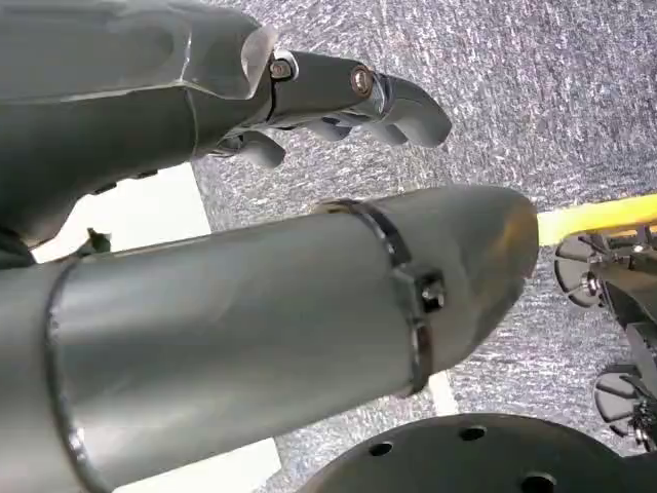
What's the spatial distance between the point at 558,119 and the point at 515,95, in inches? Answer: 2.4 in
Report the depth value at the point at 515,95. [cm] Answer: 54.9 cm
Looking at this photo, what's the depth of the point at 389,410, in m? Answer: 0.910 m
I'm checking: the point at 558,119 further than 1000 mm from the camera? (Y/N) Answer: N
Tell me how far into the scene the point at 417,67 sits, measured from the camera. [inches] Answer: 24.6 in
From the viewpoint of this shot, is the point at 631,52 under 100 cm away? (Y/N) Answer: Y
